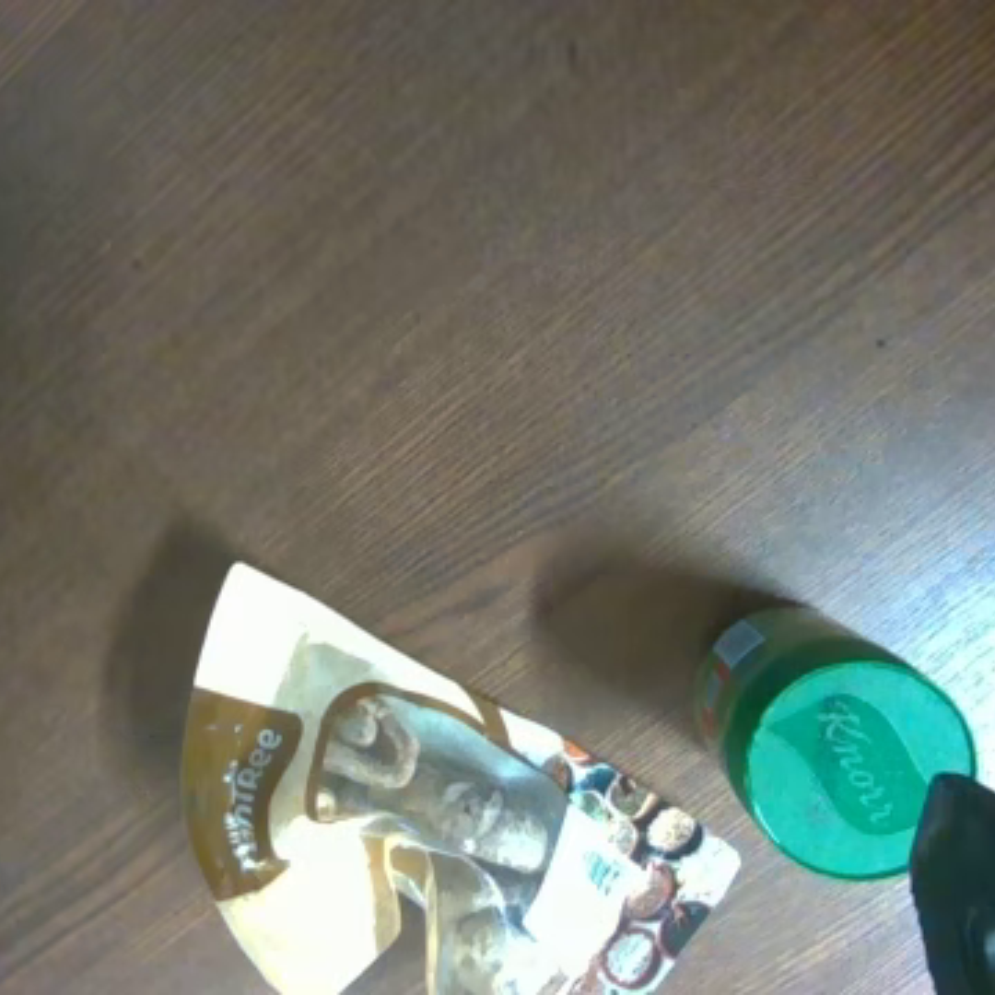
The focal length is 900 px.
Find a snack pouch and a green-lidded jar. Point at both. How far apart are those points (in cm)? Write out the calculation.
Snack pouch: pixel (374, 789), depth ≈ 31.3 cm
Green-lidded jar: pixel (830, 728), depth ≈ 25.4 cm
Gap across the image ≈ 14.0 cm
Depth gap = 31.3 - 25.4 = 5.9 cm
Total distance = sqrt(gap across the image^2 + depth gap^2) = sqrt(14.0^2 + 5.9^2) = 15.2 cm
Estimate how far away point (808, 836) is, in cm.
25.7
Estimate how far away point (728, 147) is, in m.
0.326
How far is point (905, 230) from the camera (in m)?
0.323
